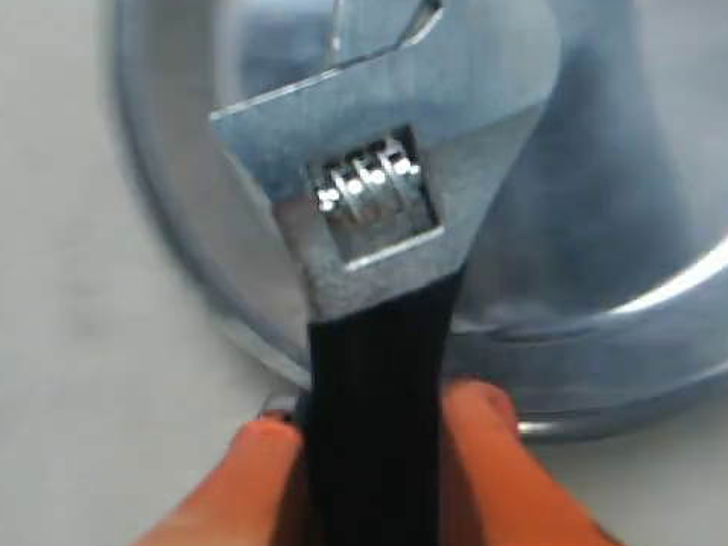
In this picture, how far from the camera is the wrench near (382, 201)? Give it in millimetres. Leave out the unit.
97
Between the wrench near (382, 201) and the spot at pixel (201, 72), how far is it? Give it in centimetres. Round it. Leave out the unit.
13
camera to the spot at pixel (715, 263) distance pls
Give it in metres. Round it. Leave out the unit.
0.21
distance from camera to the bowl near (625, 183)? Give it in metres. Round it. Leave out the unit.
0.21
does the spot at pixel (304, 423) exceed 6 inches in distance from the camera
No.
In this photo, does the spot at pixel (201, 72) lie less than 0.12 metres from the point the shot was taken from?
No.
